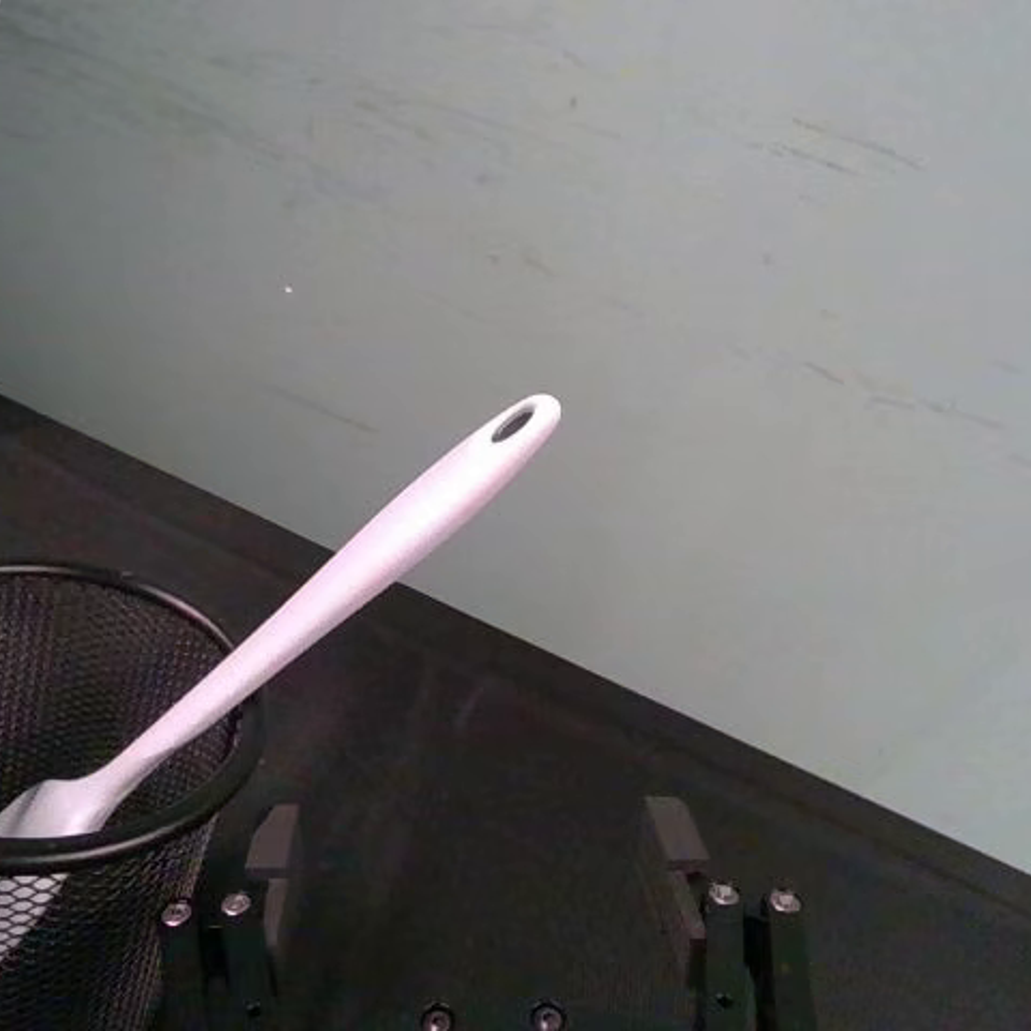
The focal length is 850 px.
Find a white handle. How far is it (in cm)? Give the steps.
Location: (430, 510)
Edge pixels: (102, 783), (557, 404)
Apparent span = √((557 - 102)² + (783 - 404)²) = 592 px
Actual span ≈ 13.3 cm
Depth = focal length × actual span / apparent span = 850 × 13.3 / 592 = 19.1 cm
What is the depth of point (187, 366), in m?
0.805
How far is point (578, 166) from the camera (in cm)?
63.8
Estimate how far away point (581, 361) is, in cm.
69.0
